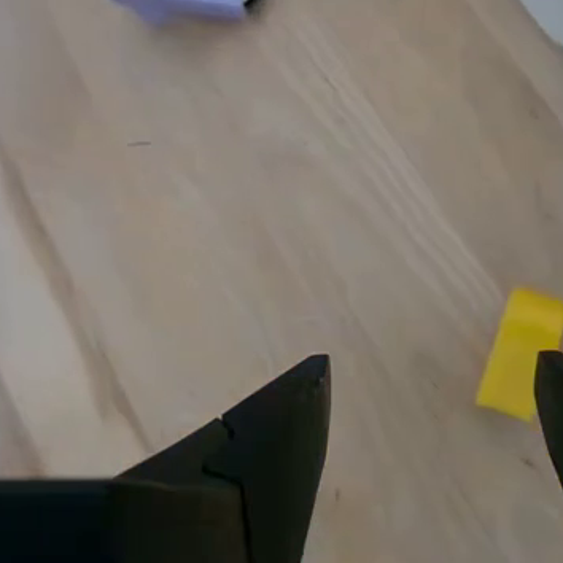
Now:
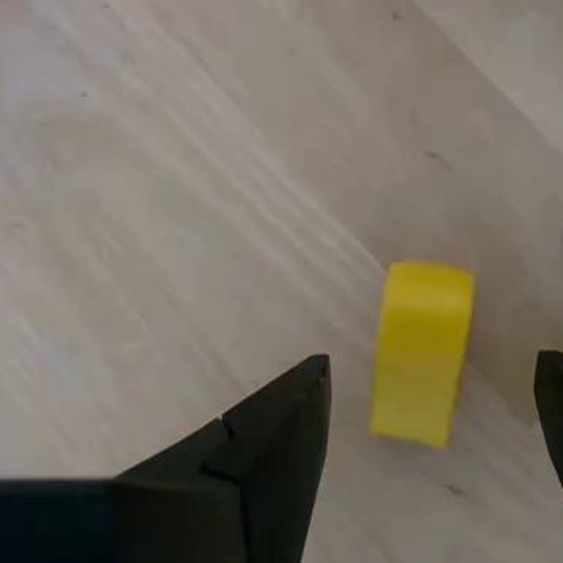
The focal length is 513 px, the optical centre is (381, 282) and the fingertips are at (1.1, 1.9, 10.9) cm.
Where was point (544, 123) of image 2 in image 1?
out of view
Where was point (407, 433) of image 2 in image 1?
[504, 408]
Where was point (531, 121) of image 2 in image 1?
out of view
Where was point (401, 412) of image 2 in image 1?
[502, 393]
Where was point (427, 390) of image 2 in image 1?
[523, 380]
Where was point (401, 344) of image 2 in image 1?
[510, 345]
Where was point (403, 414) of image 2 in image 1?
[503, 394]
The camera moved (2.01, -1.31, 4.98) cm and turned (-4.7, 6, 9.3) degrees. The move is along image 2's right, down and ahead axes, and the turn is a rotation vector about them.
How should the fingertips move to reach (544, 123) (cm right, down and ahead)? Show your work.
In image 1: out of view, so can't triangulate
Depth ≈ 12.0 cm
Right of the camera = (x - centre x) * depth / focal length = (544 - 381) * 12.0 / 513 = 3.8 cm
Down from the camera = (y - centre y) * depth / focal length = (123 - 282) * 12.0 / 513 = -3.7 cm
From the fingertips = (right, down, depth) - fingertips = (3.8, -3.7, 12.0) - (1.1, 1.9, 10.9) = (2.7, -5.6, 1.1) cm
Would closing now pinch that exact spot? no
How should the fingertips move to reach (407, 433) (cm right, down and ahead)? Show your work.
In image 1: (504, 408)
Lens distortion: small
Corrected for the turn = (504, 408) rotated by (4.7, -6, -9.3) degrees = (462, 346)
Disparity in y = 346 - 433 = -87 px
Pixels from centre = 346 - 282 = 64 px
Depth = (focal length * move down - pixels from centre * move ahead) / disparity = (513 * (-1.31) - 64 * 4.98) / (-87) = (-672.03 - 318.72) / (-87) = -990.75 / (-87) = 11.4 cm
Right of the camera = (x - centre x) * depth / focal length = (407 - 381) * 11.4 / 513 = 0.6 cm
Down from the camera = (y - centre y) * depth / focal length = (433 - 282) * 11.4 / 513 = 3.4 cm
From the fingertips = (right, down, depth) - fingertips = (0.6, 3.4, 11.4) - (1.1, 1.9, 10.9) = (-0.5, 1.5, 0.5) cm
Would closing now pinch that exact spot? maybe
